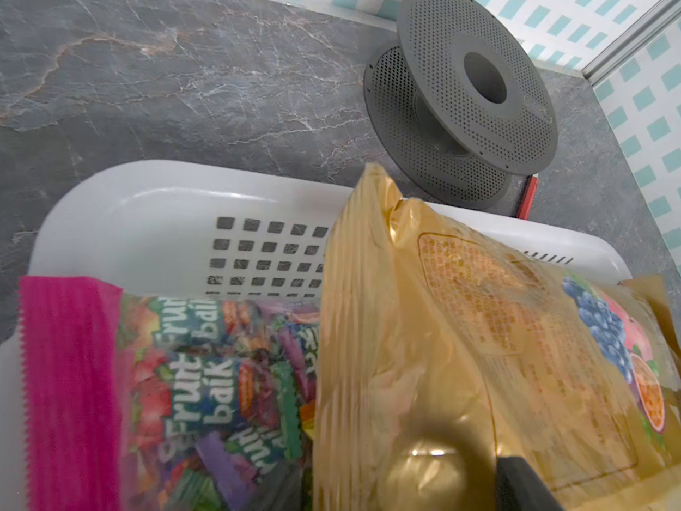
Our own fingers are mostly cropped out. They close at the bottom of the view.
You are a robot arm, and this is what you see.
hand lined up w/ the grey perforated spool at column 504, row 129 to within 2 inches?
A: No
B: Yes
A
hand lined up w/ the basket at column 162, row 226 to within 2 inches?
A: Yes
B: No
B
How far does the TCP still need to travel forward to reach the level of the grey perforated spool at column 504, row 129?
A: 12 inches
B: 20 inches
A
How far ahead of the fingertips is the basket at column 162, row 226, measured along the gripper's pointing direction?
A: 3 inches
B: 5 inches
A
